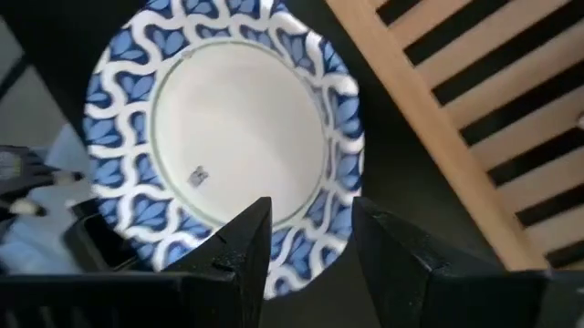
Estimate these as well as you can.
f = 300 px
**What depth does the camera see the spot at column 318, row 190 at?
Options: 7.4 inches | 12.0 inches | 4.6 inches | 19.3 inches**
7.4 inches

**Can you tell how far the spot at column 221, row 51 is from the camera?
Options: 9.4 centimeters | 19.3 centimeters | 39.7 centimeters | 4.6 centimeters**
19.3 centimeters

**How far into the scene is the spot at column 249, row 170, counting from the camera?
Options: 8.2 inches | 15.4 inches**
8.2 inches

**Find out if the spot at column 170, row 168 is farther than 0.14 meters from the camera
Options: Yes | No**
Yes

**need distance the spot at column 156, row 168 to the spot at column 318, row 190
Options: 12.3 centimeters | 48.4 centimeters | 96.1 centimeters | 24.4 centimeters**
12.3 centimeters

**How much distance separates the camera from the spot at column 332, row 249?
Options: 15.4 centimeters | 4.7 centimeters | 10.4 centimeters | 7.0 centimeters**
15.4 centimeters

